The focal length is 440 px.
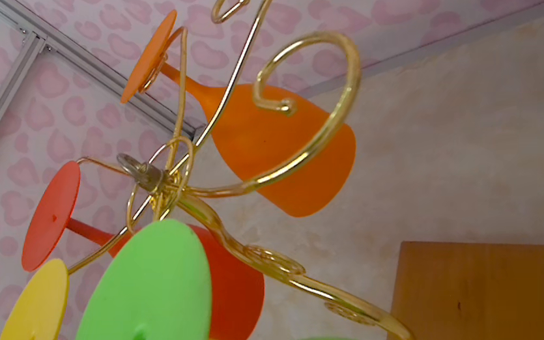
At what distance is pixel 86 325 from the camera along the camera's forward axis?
0.544 ft

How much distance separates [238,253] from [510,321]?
0.226 metres

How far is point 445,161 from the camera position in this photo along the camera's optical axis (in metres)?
0.531

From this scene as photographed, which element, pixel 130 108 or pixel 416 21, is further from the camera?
pixel 130 108

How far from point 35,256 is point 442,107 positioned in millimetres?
464

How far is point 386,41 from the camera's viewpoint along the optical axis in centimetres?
66.2

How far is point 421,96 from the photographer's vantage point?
0.592 metres

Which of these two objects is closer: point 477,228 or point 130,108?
point 477,228

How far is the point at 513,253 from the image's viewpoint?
1.399ft

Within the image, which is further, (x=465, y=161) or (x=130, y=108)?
(x=130, y=108)

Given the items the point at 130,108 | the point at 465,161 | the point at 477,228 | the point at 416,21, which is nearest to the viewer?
the point at 477,228

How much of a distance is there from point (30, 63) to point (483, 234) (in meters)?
0.745

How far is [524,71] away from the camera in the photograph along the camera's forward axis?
1.712 feet

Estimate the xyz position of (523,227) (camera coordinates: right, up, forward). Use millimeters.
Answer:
(198, -42, 456)

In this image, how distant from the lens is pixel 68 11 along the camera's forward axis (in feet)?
2.434

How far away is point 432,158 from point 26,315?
1.471 ft

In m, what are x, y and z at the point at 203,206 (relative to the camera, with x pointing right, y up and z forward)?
(-0.039, -0.019, 0.246)

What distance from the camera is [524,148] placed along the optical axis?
19.12 inches

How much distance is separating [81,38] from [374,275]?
0.653 meters

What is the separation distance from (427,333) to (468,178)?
0.151 meters

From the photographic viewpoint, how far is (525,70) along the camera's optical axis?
0.522 m

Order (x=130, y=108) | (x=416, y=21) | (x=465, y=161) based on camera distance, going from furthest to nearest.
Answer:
(x=130, y=108) → (x=416, y=21) → (x=465, y=161)

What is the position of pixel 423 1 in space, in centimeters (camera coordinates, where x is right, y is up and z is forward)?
(17.1, 19.3, 59.3)
